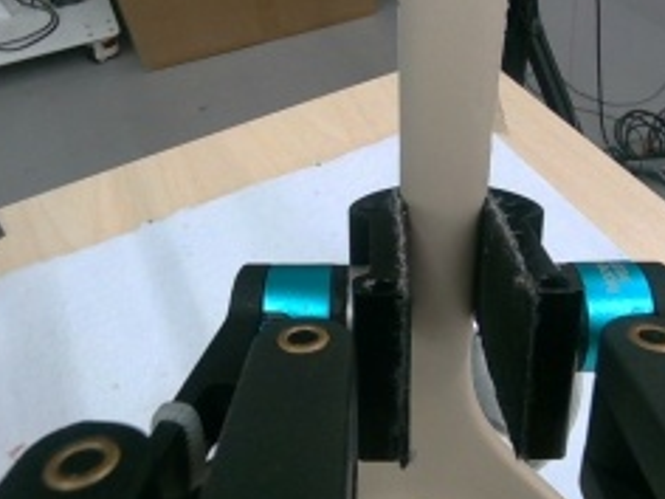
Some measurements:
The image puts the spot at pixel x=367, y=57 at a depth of 1.741 metres.
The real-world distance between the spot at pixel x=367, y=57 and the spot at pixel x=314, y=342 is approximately 1.767 metres.
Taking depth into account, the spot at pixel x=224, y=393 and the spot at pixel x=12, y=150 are 1.723 metres apart.
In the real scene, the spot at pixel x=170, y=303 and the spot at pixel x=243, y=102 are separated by 1.336 metres, point to point.
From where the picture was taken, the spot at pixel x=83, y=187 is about 0.494 metres away.
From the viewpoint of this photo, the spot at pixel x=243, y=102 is 1.646 metres away.
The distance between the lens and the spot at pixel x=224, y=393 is 0.074 metres.
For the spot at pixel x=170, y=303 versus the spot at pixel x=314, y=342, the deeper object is the spot at pixel x=170, y=303.
